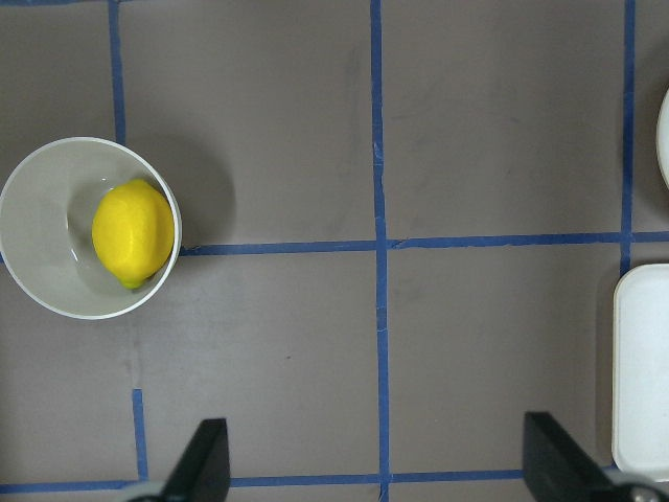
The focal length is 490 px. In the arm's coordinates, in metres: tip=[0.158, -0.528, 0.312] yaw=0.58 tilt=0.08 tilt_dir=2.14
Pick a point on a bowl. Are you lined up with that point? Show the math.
Bowl: at (52, 194)
Going straight down, the gripper lands at: (350, 298)
Gap right in the image ≈ -0.265 m
Gap up in the image ≈ 0.104 m
Image right, in the arm's axes = (cos(yaw), sin(yaw)) = (cos(0.58), sin(0.58)) = (0.836, 0.548)
Image up, in the arm's axes = (-sin(yaw), cos(yaw)) = (-0.548, 0.836)
Move = gap right × image right + gap up × image up = -0.265 × (0.836, 0.548) + 0.104 × (-0.548, 0.836) = (-0.279, -0.058) m
Goal = tip + move = (0.158, -0.528) + (-0.279, -0.058) = (-0.121, -0.586) m
Distance to move = √((-0.279)² + (-0.058)²) = 0.285 m
Lined up (within 0.02 m)? 0.285 ≥ 0.02, so no
